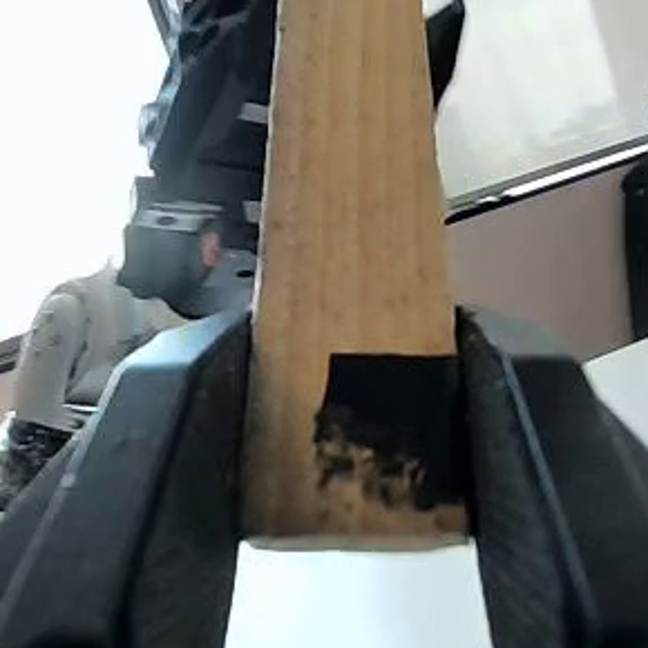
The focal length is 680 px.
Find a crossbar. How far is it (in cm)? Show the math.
Position in the image: (351, 157)
Edge pixels: (262, 214), (443, 202)
Size in pixels = sqrt((443 - 262)^2 + (214 - 202)^2) = 181 px
Real size ≈ 2.8 cm
Depth = focal length * real size / size in pixels = 680 * 2.8 / 181 = 10.5 cm
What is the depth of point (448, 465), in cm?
8.3
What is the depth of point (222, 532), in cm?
7.5
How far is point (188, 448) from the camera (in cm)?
6.8
